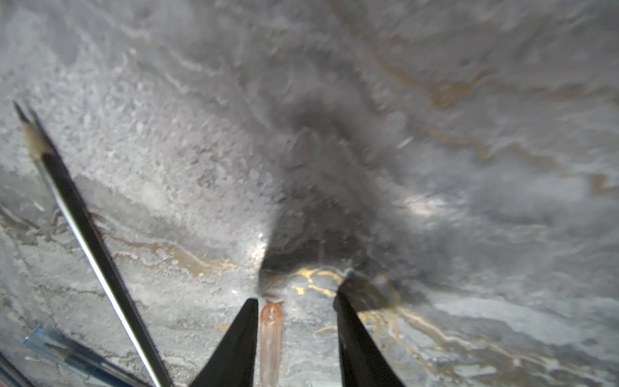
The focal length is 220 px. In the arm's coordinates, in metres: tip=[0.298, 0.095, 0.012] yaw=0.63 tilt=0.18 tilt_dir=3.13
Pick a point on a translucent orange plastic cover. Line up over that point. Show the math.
Translucent orange plastic cover: at (270, 335)
Spot straight below the gripper: (302, 303)
Offset right in the image ≈ -0.017 m
Offset up in the image ≈ -0.023 m
Image right, in the arm's axes = (cos(yaw), sin(yaw)) = (cos(0.63), sin(0.63)) = (0.808, 0.589)
Image up, in the arm's axes = (-sin(yaw), cos(yaw)) = (-0.589, 0.808)
Move = offset right · image right + offset up · image up = -0.017 · (0.808, 0.589) + (-0.023) · (-0.589, 0.808) = (0.000, -0.029) m
New position = tip + move = (0.298, 0.095) + (0.000, -0.029) = (0.298, 0.066) m
Length of the move = √(0.000² + (-0.029)²) = 0.029 m
Lined up before moving (within 0.02 m)? 0.029 ≥ 0.02, so no
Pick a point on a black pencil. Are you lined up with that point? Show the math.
Black pencil: at (93, 244)
Spot straight below the gripper: (302, 303)
Offset right in the image ≈ -0.101 m
Offset up in the image ≈ 0.021 m
Image right, in the arm's axes = (cos(yaw), sin(yaw)) = (cos(0.63), sin(0.63)) = (0.808, 0.589)
Image up, in the arm's axes = (-sin(yaw), cos(yaw)) = (-0.589, 0.808)
Move = offset right · image right + offset up · image up = -0.101 · (0.808, 0.589) + 0.021 · (-0.589, 0.808) = (-0.094, -0.043) m
New position = tip + move = (0.298, 0.095) + (-0.094, -0.043) = (0.204, 0.052) m
Length of the move = √((-0.094)² + (-0.043)²) = 0.103 m
Lined up (within 0.02 m)? 0.103 ≥ 0.02, so no
